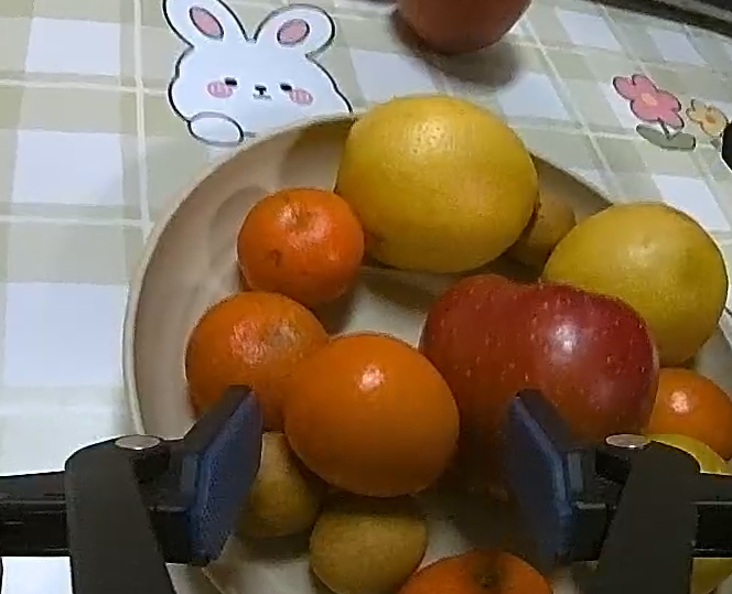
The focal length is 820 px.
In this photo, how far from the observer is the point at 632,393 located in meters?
0.181

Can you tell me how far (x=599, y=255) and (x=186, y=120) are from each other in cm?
14.9

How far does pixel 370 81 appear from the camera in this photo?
331 millimetres

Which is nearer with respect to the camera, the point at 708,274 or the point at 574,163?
the point at 708,274

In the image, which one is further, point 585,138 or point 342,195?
point 585,138

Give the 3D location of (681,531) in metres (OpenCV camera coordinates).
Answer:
(0.035, 0.027, 0.084)

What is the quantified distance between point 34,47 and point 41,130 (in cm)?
4.5

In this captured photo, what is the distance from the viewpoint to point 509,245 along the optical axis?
25.6cm

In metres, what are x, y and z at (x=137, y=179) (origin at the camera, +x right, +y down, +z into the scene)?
(-0.075, -0.038, 0.261)

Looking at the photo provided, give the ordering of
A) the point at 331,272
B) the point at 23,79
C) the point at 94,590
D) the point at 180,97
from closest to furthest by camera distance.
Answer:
the point at 94,590, the point at 331,272, the point at 23,79, the point at 180,97

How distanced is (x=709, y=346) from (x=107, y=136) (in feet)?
0.711

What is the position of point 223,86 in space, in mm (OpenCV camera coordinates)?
(-54, -78, 300)

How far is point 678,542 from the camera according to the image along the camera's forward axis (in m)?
0.082

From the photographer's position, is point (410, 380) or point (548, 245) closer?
point (410, 380)

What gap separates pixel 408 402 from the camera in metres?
0.166

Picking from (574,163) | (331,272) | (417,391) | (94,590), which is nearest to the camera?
(94,590)

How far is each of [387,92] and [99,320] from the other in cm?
16.2

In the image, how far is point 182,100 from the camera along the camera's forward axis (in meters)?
0.289

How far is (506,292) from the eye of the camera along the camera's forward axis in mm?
198

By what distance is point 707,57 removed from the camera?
451 mm

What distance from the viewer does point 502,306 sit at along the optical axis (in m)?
0.193

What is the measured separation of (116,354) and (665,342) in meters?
0.161
